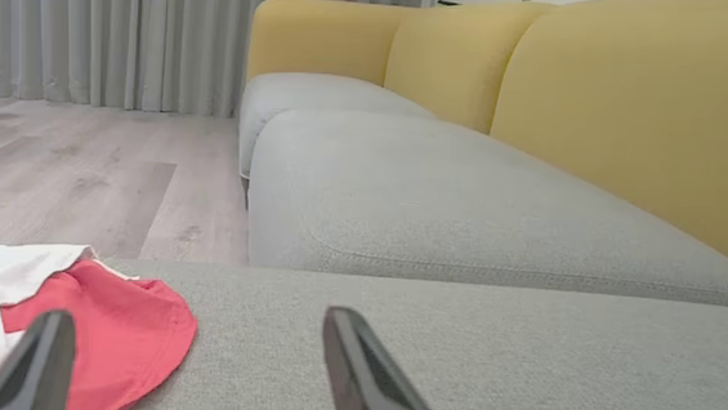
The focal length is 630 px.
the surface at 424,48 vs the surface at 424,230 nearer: The surface at 424,230.
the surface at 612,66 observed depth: 1.34 m.
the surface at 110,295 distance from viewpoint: 0.36 m.
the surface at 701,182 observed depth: 1.05 m.
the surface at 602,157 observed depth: 1.31 m.
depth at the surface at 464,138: 1.44 m.
